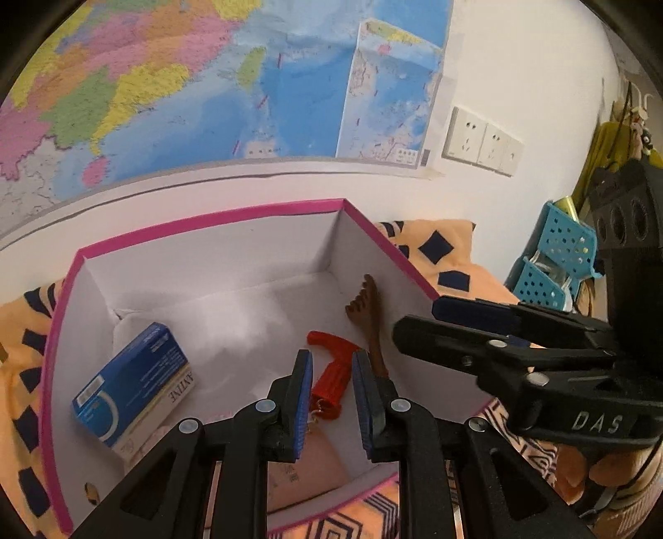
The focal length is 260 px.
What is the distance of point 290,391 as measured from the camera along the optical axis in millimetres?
87

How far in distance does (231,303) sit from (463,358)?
248 millimetres

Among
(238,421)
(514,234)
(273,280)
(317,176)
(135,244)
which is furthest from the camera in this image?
(514,234)

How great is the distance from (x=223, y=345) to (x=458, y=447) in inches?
9.01

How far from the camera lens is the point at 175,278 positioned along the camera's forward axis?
0.232 metres

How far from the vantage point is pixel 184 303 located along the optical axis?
0.257 m

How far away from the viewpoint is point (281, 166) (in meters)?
0.252

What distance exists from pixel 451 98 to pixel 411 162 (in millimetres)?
124

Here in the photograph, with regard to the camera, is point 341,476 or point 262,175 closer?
point 341,476

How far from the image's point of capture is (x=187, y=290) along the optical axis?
25.1cm

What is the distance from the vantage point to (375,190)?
0.325 m

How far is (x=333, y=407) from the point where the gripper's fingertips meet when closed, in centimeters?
9.0

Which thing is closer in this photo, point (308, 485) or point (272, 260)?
point (308, 485)

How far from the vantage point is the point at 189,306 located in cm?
25.8

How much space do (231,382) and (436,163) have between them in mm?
390

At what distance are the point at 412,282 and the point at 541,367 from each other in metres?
0.143

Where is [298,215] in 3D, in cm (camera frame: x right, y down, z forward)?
(-3.5, -7.9, 25.4)

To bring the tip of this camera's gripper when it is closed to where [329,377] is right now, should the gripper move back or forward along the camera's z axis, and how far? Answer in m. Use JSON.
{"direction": "forward", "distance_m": 0.079}

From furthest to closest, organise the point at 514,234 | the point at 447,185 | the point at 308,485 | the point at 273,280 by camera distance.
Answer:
the point at 514,234
the point at 447,185
the point at 273,280
the point at 308,485

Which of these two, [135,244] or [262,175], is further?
[262,175]

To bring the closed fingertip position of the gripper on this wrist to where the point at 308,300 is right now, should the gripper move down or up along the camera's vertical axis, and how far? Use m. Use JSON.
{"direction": "up", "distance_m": 0.025}

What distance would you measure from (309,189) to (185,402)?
263mm

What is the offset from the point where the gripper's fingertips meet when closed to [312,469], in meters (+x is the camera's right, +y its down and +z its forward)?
(-0.015, 0.102, 0.032)

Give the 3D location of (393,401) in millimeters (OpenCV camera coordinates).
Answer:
(21, 38, 81)

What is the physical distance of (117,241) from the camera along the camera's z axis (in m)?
0.171

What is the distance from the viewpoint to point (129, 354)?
0.455 feet

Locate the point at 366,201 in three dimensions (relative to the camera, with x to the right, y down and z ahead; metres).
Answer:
(0.046, -0.123, 0.331)
